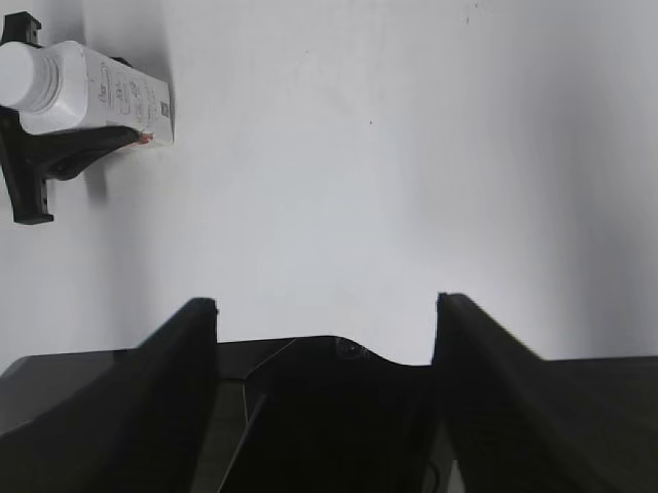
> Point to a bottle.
98,92
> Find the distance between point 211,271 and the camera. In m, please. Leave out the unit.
0.420
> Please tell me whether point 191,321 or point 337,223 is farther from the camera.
point 337,223
